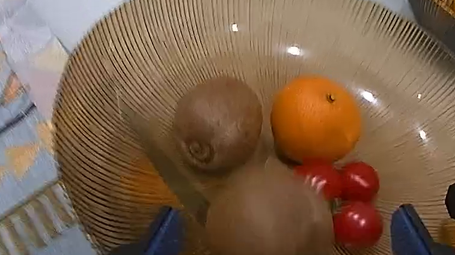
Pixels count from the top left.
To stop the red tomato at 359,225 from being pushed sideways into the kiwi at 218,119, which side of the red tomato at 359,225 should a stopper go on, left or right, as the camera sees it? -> Left
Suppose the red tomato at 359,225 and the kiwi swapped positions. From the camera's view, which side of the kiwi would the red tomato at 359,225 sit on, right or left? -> Left
